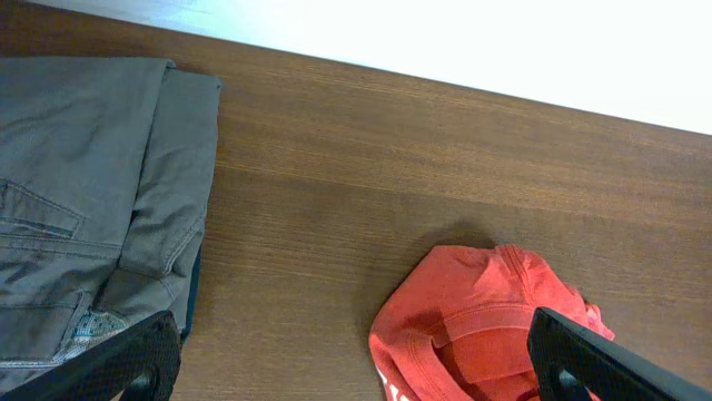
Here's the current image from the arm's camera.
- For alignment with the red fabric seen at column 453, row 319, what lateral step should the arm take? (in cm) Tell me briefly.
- Best guess: 9.0 cm to the right.
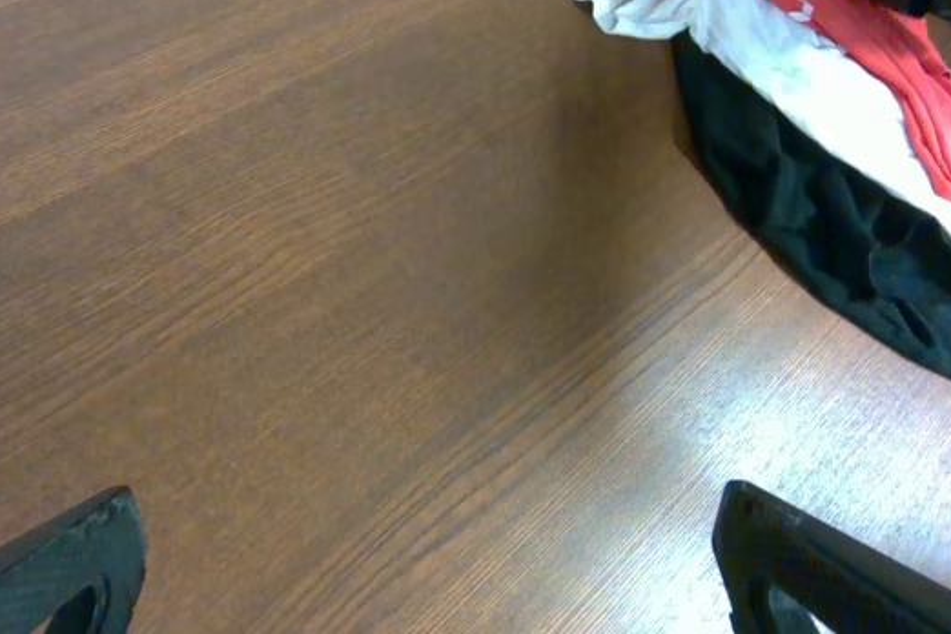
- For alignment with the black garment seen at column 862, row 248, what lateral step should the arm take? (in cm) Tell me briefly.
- Best guess: 29.7 cm to the right.
